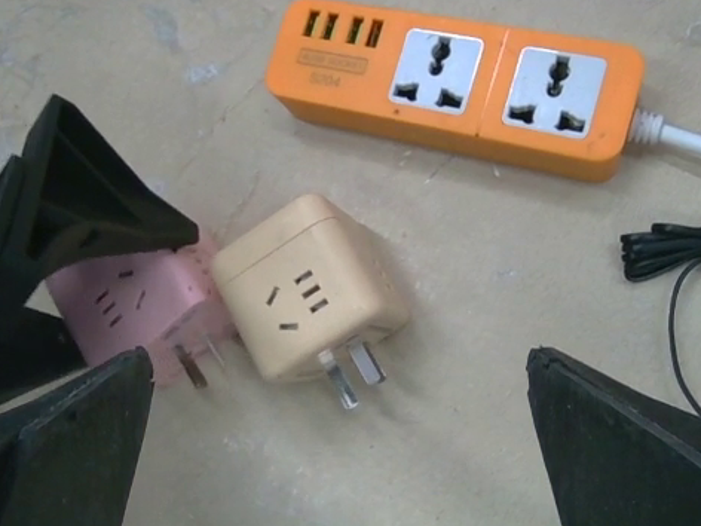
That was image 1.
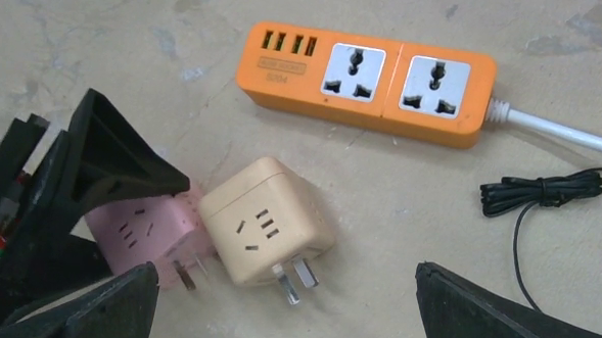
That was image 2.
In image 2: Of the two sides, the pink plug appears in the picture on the left.
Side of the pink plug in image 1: left.
